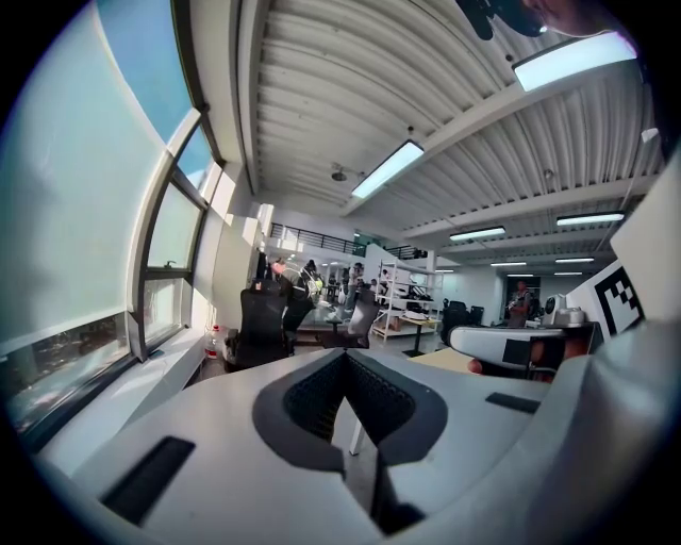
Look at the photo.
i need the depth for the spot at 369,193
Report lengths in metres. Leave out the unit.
2.063
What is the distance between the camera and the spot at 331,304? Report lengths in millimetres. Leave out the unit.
5069
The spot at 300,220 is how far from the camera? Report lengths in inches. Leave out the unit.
194.5
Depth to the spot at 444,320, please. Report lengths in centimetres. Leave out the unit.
255.8
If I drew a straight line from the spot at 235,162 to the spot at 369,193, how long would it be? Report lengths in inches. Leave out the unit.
71.7
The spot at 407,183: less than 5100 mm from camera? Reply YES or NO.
YES
